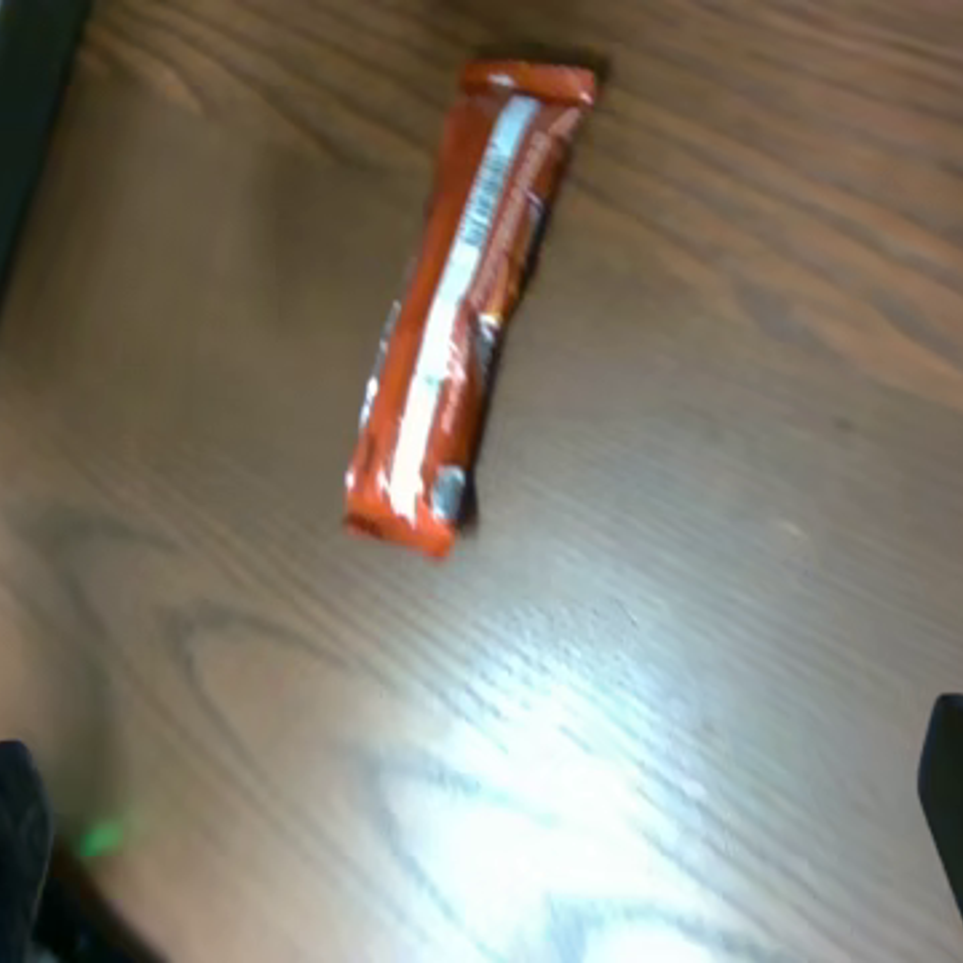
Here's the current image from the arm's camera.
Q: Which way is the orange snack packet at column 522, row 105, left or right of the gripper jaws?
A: Right
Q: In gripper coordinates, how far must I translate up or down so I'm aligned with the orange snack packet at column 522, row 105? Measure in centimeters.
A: Up by 6.4 cm
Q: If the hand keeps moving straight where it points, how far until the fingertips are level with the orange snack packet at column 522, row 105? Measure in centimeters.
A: 24.3 cm
